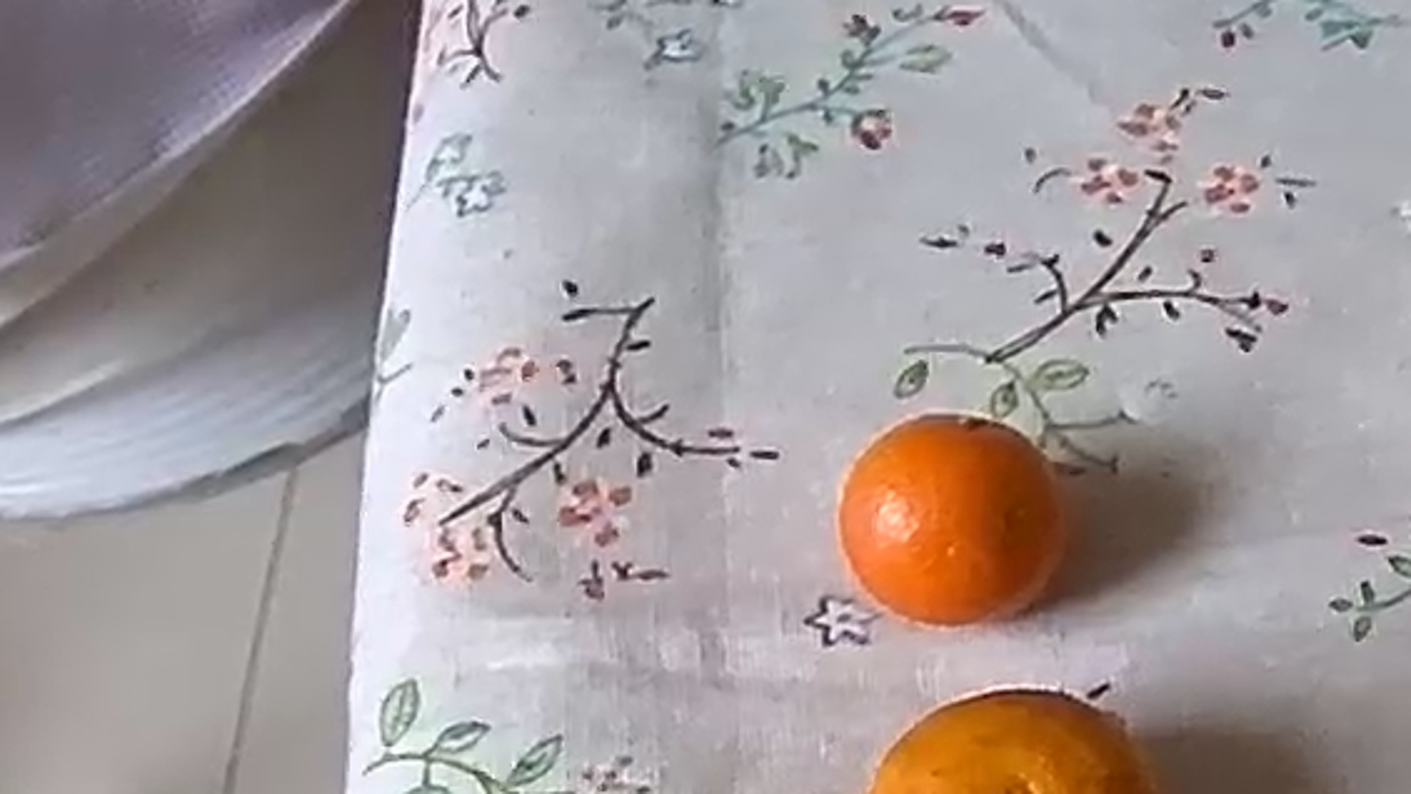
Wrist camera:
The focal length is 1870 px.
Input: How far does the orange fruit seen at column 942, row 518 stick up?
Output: 0.9 inches
